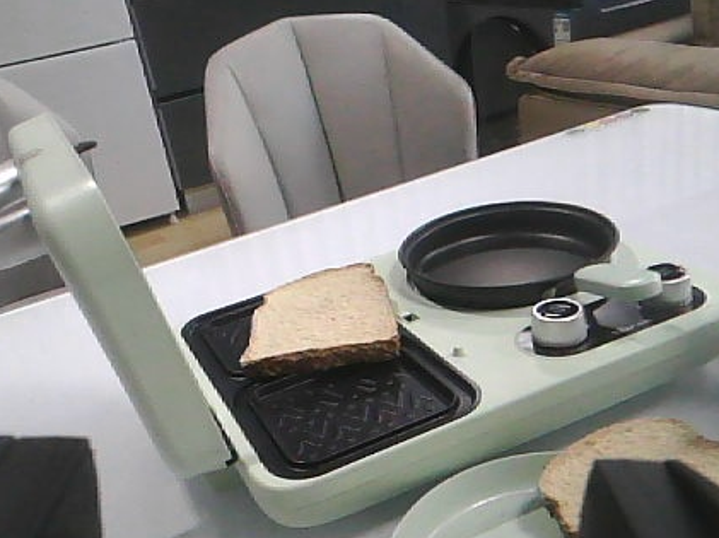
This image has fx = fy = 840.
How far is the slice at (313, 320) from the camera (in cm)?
59.7
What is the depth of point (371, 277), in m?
0.63
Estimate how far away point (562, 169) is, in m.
1.01
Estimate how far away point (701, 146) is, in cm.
100.2
